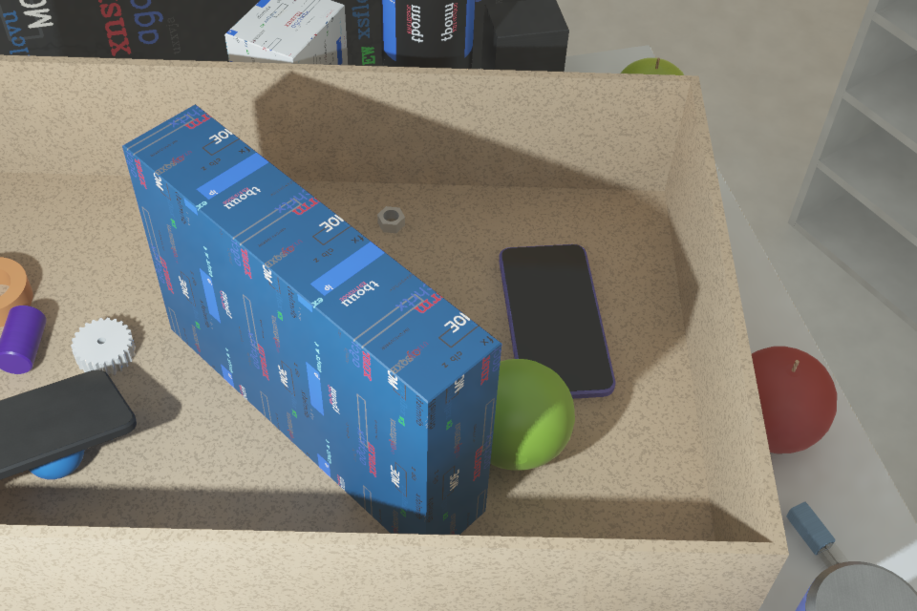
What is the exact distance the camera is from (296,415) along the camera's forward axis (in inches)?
29.69

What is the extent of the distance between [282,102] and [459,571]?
1.370 feet

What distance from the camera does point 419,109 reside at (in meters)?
0.892

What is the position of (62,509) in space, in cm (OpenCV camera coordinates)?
(-26.1, 13.4, 75.5)

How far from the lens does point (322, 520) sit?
0.755 meters

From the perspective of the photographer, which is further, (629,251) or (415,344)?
(629,251)

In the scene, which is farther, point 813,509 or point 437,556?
point 813,509

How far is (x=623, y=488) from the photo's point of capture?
77.7cm

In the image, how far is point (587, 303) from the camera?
86.9 cm

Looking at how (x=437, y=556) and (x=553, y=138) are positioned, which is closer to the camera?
(x=437, y=556)

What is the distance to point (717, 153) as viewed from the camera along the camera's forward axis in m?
2.271

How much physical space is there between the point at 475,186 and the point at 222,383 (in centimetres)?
27.5

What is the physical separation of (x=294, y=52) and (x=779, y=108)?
5.558 ft

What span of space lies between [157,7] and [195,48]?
70 millimetres

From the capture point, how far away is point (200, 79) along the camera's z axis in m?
0.872

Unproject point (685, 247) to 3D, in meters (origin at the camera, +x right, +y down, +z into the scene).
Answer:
(0.173, -0.044, 0.871)

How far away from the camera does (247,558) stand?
63.1cm
